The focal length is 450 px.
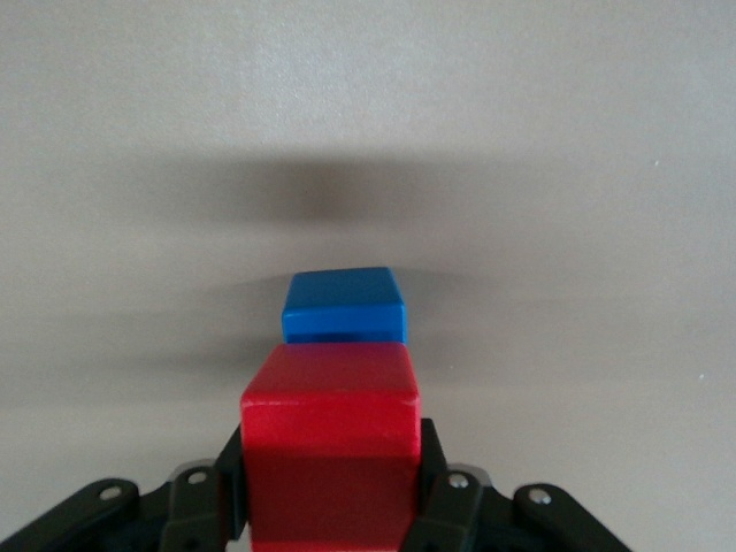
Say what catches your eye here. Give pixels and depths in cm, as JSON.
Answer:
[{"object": "bright red block", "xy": [331, 443], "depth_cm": 12.1}, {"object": "deep blue cube", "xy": [343, 306], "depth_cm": 17.9}]

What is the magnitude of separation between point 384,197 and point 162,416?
0.166m

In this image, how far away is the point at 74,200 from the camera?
20.0 centimetres

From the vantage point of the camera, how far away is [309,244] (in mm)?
215

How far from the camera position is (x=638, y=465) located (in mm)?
275

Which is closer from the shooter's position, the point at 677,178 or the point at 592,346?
the point at 677,178

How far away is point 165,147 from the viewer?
0.196 meters

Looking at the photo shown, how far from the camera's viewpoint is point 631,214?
0.223 meters

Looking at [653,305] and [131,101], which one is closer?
[131,101]

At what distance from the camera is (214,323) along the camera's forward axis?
224mm

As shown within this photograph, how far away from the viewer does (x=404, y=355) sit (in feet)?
0.506

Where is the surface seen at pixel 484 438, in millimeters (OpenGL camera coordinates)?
(67, -94, -259)

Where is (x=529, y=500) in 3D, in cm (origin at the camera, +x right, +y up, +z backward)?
(3.8, -5.3, -10.5)

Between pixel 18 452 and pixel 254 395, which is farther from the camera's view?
pixel 18 452

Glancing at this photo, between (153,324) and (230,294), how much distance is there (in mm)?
42

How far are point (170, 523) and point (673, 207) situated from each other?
25.1 centimetres

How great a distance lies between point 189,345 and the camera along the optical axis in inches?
8.92

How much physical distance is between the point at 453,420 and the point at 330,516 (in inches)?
5.64
